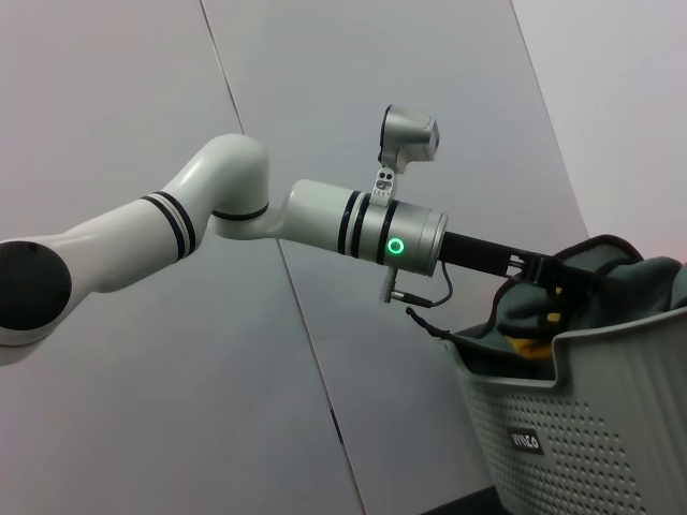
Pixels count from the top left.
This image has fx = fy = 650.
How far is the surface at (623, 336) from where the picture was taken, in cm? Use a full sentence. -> The camera is separated from the surface at (623, 336) by 39.9 cm.
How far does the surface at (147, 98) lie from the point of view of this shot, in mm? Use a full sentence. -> The surface at (147, 98) lies at roughly 741 mm from the camera.
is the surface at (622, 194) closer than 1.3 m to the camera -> yes
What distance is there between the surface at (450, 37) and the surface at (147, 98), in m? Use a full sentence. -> distance from the surface at (450, 37) to the surface at (147, 98) is roughly 0.388 m
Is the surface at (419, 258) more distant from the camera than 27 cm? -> yes
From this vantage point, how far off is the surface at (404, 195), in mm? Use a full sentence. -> The camera sees the surface at (404, 195) at a depth of 805 mm.
